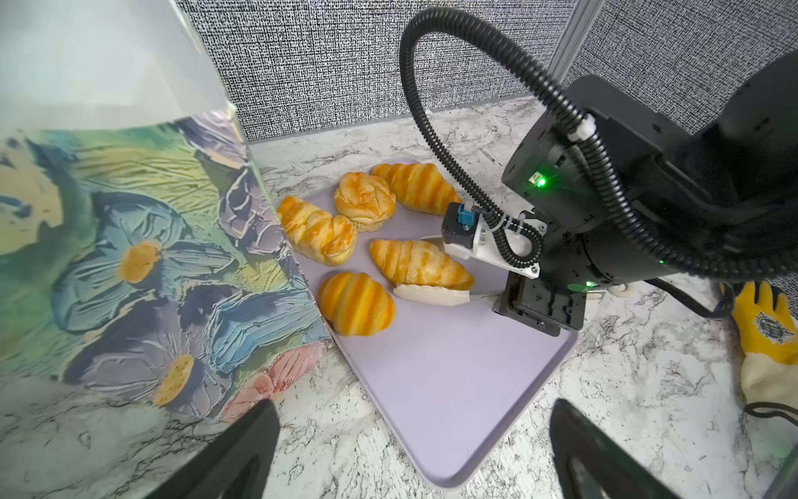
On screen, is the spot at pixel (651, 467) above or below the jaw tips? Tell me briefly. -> In the image, the spot at pixel (651, 467) is below the jaw tips.
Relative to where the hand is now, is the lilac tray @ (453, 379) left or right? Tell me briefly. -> I'm going with right.
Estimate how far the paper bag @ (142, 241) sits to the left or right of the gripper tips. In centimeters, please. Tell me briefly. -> 11.2 centimeters to the left.
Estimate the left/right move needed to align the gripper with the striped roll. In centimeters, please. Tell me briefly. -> Roughly 5.6 centimeters to the left for the striped roll.
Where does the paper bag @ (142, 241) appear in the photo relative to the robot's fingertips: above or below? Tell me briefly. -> The paper bag @ (142, 241) appears above the robot's fingertips in the photo.
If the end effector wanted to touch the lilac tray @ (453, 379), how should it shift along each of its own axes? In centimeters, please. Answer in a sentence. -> Move the gripper 5.1 centimeters to the right, 17.2 centimeters down and 16.3 centimeters forward.
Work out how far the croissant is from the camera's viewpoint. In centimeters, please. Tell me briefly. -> It's about 33.8 centimeters away.
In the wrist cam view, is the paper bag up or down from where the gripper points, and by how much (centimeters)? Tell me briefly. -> A correction of 4.0 centimeters up.
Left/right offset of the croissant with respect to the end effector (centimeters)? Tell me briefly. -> 0.9 centimeters to the right, approximately.
